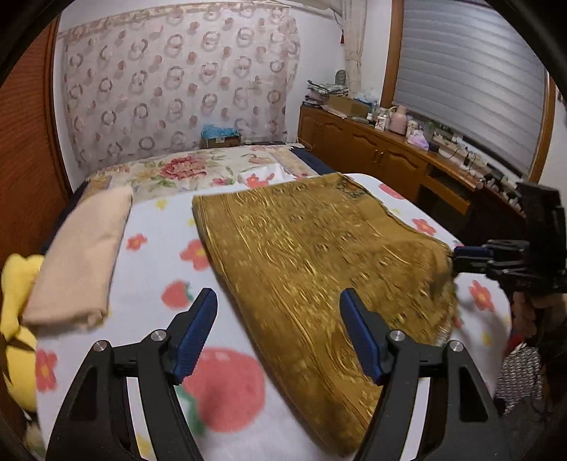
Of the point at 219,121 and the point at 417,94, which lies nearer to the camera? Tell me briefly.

I'd say the point at 417,94.

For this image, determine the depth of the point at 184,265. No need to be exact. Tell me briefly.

Its depth is about 224 mm.

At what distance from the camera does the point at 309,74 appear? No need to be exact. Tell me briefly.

I'd say 1684 mm.

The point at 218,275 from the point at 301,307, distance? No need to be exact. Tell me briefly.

Looks like 97 mm.

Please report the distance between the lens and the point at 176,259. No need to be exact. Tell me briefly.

Close to 229 mm.

